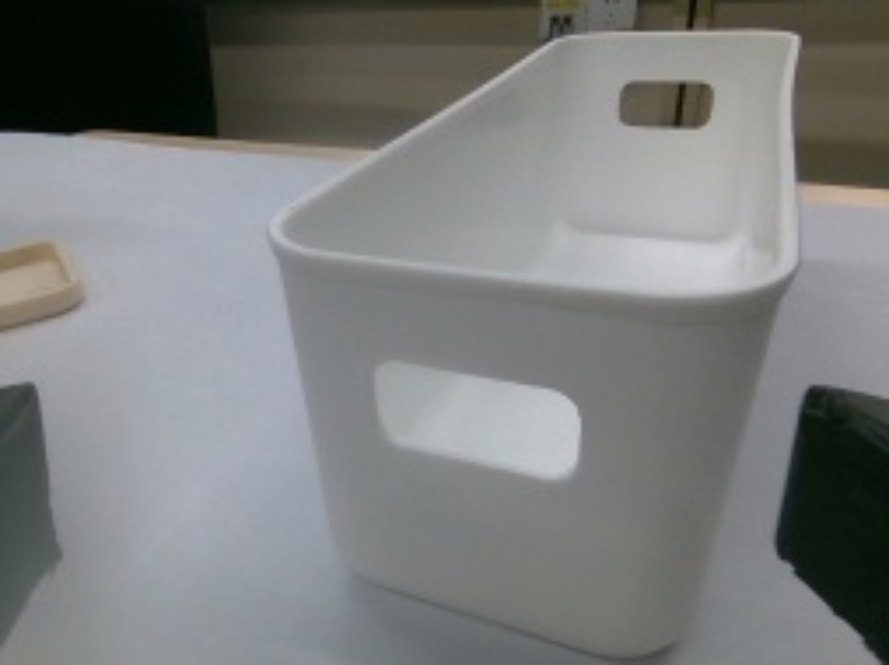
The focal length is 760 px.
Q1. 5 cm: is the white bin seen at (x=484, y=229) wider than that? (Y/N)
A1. Y

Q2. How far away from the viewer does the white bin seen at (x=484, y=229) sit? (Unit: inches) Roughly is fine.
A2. 11 in

